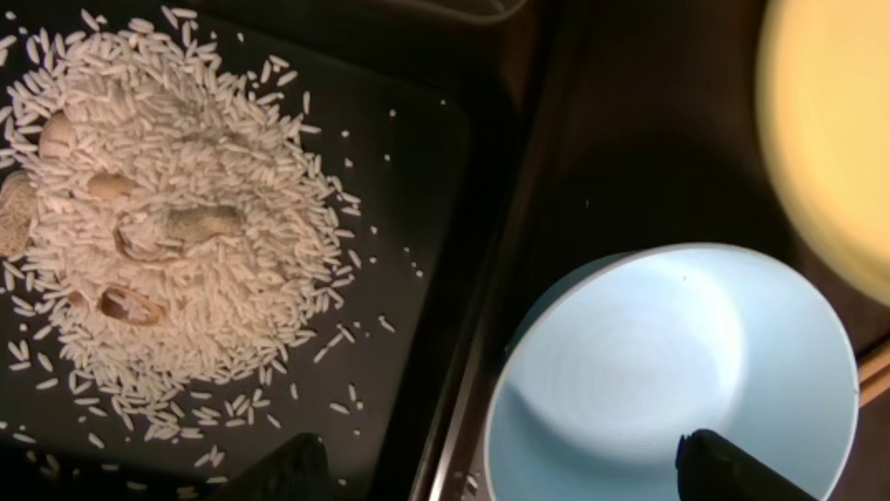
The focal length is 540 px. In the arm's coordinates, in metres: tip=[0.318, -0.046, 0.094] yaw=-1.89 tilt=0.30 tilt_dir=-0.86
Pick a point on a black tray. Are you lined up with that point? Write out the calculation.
Black tray: at (431, 201)
Going straight down, the gripper lands at: (453, 308)
Offset right in the image ≈ -0.007 m
Offset up in the image ≈ 0.038 m
Image right, in the arm's axes = (cos(yaw), sin(yaw)) = (cos(-1.89), sin(-1.89)) = (-0.314, -0.949)
Image up, in the arm's axes = (-sin(yaw), cos(yaw)) = (0.949, -0.314)
Move = offset right × image right + offset up × image up = -0.007 × (-0.314, -0.949) + 0.038 × (0.949, -0.314) = (0.038, -0.005) m
Goal = tip + move = (0.318, -0.046) + (0.038, -0.005) = (0.356, -0.051) m
Distance to move = √(0.038² + (-0.005)²) = 0.038 m
Lined up (within 0.02 m)? 0.038 ≥ 0.02, so no
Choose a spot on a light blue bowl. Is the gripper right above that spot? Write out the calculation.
Light blue bowl: at (682, 340)
Going straight down, the gripper lands at: (453, 308)
Offset right in the image ≈ 0.086 m
Offset up in the image ≈ -0.015 m
Image right, in the arm's axes = (cos(yaw), sin(yaw)) = (cos(-1.89), sin(-1.89)) = (-0.314, -0.949)
Image up, in the arm's axes = (-sin(yaw), cos(yaw)) = (0.949, -0.314)
Move = offset right × image right + offset up × image up = 0.086 × (-0.314, -0.949) + (-0.015) × (0.949, -0.314) = (-0.041, -0.077) m
Goal = tip + move = (0.318, -0.046) + (-0.041, -0.077) = (0.277, -0.123) m
Distance to move = √((-0.041)² + (-0.077)²) = 0.087 m
Lined up (within 0.02 m)? 0.087 ≥ 0.02, so no
